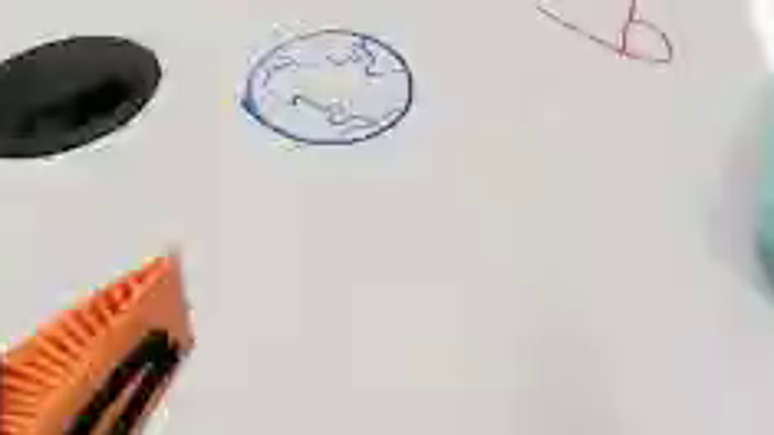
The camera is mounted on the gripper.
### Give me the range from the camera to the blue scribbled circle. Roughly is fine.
373 millimeters

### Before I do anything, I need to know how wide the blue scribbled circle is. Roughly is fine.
80 millimeters

